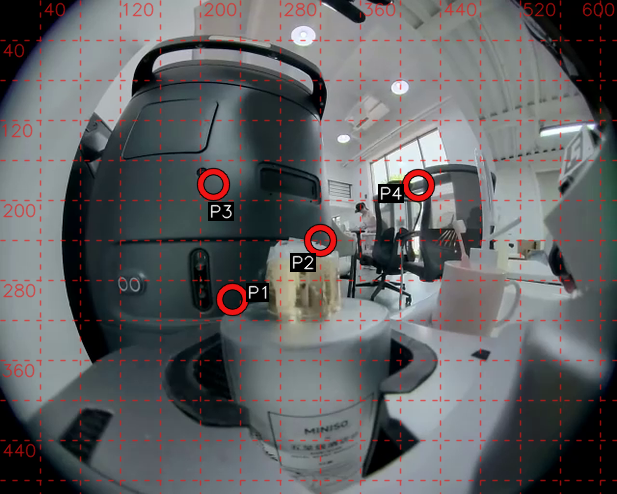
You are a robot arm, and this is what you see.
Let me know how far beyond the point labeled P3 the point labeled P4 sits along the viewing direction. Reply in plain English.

The depth offset of the point labeled P4 relative to the point labeled P3 is 3789mm.

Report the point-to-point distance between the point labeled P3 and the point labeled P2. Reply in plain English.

The distance separating the point labeled P3 and the point labeled P2 is roughly 201mm.

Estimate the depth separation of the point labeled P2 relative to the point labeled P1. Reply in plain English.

The range offset of the point labeled P2 beyond the point labeled P1 is 86mm.

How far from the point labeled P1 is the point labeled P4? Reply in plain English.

The real-world distance between the point labeled P4 and the point labeled P1 is approximately 5798mm.

